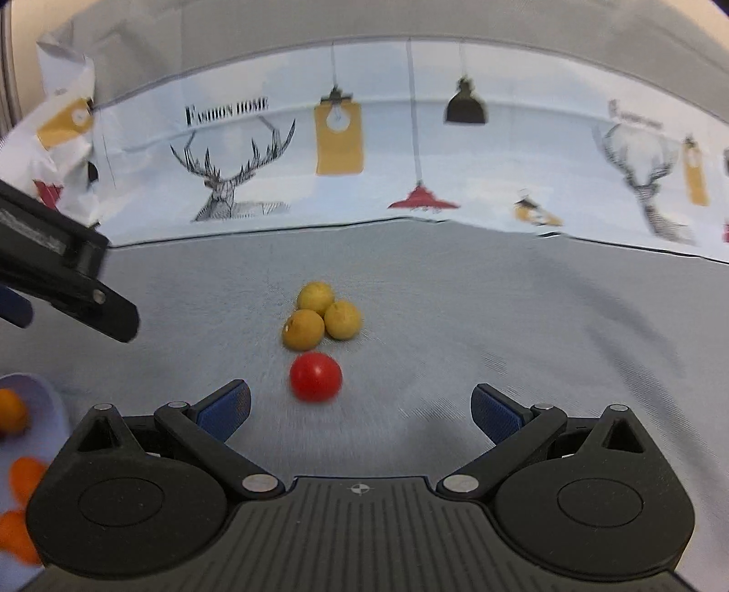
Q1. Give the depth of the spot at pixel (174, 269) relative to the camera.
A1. 287 millimetres

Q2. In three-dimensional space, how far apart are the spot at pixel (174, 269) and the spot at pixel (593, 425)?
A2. 328 millimetres

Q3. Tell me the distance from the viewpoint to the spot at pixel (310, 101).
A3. 369 millimetres

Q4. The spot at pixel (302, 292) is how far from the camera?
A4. 232 millimetres

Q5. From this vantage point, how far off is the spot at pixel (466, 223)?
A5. 323 millimetres

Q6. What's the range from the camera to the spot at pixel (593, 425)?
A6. 75 millimetres

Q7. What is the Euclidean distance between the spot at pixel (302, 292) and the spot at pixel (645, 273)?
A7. 336 millimetres

